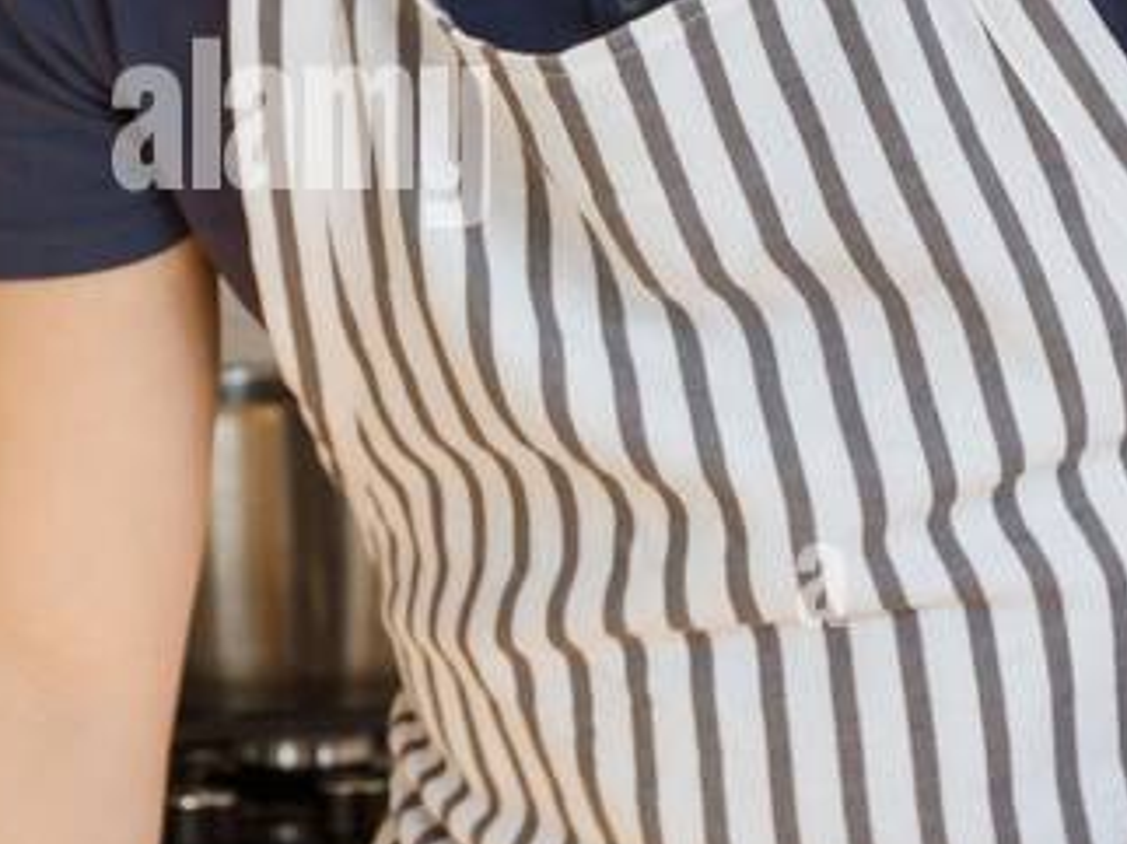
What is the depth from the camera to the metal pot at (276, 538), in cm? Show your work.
Edges: (269, 368), (269, 715)
Actual size parallel to the image plane ≈ 17.6 cm
Apparent size = 715 − 368 = 347 px
Focal length ≈ 4250 px
Depth = focal length × actual size ÷ apparent size = 4250 × 17.6 ÷ 347 = 215.6 cm
